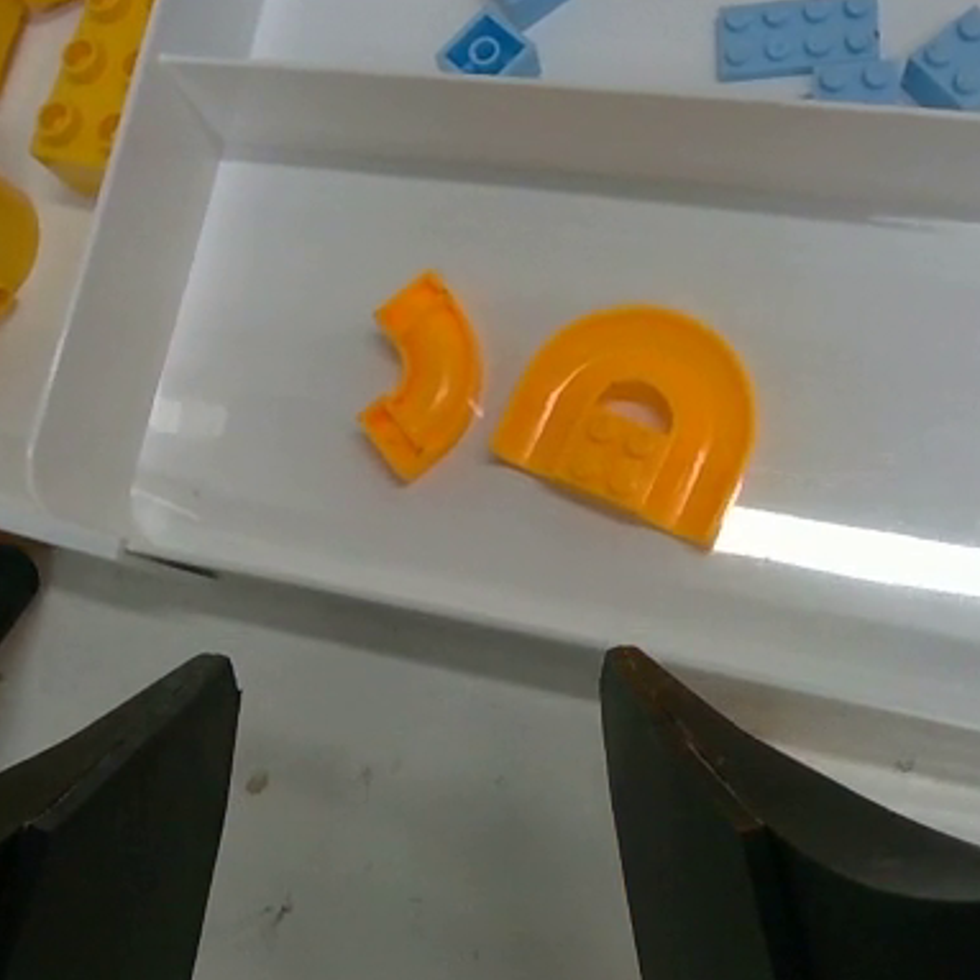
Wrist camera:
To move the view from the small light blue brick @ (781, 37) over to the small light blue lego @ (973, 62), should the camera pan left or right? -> Right.
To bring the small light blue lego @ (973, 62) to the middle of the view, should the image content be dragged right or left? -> Left.
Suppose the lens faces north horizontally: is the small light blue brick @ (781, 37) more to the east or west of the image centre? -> East.
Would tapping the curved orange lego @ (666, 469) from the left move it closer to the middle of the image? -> No.
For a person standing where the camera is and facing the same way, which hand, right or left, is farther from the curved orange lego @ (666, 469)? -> Left.
